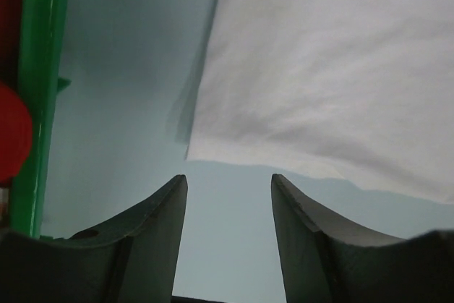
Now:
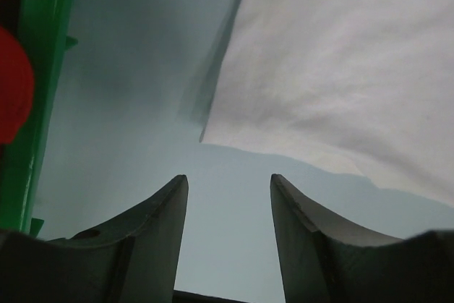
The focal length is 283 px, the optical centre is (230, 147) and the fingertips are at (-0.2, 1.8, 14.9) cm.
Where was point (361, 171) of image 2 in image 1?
[342, 175]
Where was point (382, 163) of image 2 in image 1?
[362, 167]
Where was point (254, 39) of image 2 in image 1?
[225, 65]
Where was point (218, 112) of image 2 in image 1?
[199, 131]
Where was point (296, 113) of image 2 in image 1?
[272, 127]
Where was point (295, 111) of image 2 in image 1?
[271, 125]
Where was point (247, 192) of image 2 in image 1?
[235, 201]
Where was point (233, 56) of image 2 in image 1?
[208, 82]
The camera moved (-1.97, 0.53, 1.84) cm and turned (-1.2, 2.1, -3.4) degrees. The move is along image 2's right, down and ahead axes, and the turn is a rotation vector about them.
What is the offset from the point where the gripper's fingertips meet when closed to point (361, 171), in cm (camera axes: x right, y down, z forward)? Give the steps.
Match in image 1: (342, 175)
Lens distortion: small
Corrected for the turn = (342, 175) rotated by (1.2, -2.1, 3.4) degrees = (328, 175)
Disparity in x = 328 - 361 = -33 px
Pixels from centre = 328 - 230 = 98 px
Depth = (focal length · move right - pixels from centre · move ahead) / disparity = (283 · (-1.97) - 98 · 1.84) / (-33) = (-557.51 - 180.32) / (-33) = -737.83 / (-33) = 22.4 cm
Right of the camera = (x - centre x) · depth / focal length = (361 - 230) · 22.4 / 283 = 10.4 cm
Down from the camera = (y - centre y) · depth / focal length = (171 - 147) · 22.4 / 283 = 1.9 cm
Offset = (right, down, depth) - fingertips = (10.4, 1.9, 22.4) - (-0.2, 1.8, 14.9) = (10.6, 0.1, 7.5) cm
Would closing now pinch that exact spot? no
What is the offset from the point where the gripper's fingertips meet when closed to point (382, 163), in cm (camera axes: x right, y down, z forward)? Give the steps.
Match in image 1: (362, 167)
Lens distortion: small
Corrected for the turn = (362, 167) rotated by (1.2, -2.1, 3.4) degrees = (348, 168)
Disparity in x = 348 - 382 = -34 px
Pixels from centre = 348 - 230 = 118 px
Depth = (focal length · move right - pixels from centre · move ahead) / disparity = (283 · (-1.97) - 118 · 1.84) / (-34) = (-557.51 - 217.12) / (-34) = -774.63 / (-34) = 22.8 cm
Right of the camera = (x - centre x) · depth / focal length = (382 - 230) · 22.8 / 283 = 12.2 cm
Down from the camera = (y - centre y) · depth / focal length = (163 - 147) · 22.8 / 283 = 1.3 cm
Offset = (right, down, depth) - fingertips = (12.2, 1.3, 22.8) - (-0.2, 1.8, 14.9) = (12.4, -0.5, 7.9) cm
Would closing now pinch that exact spot? no
